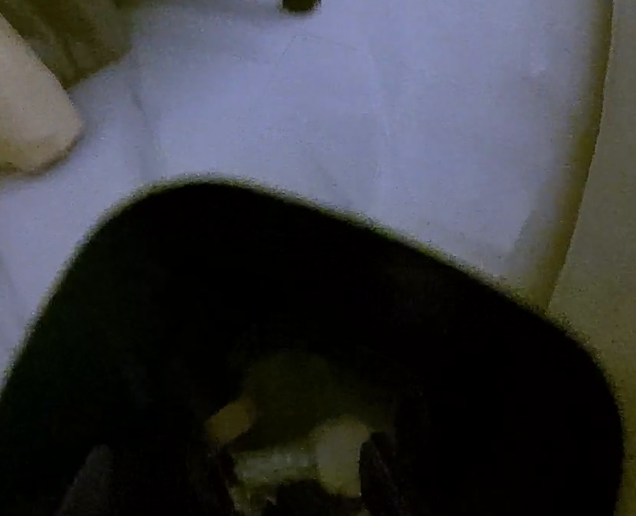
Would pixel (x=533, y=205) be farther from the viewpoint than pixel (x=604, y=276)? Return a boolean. true
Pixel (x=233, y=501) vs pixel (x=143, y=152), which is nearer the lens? pixel (x=233, y=501)
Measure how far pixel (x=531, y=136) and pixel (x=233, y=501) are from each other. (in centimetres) 47.8 centimetres
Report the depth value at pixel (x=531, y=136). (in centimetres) 48.1 centimetres
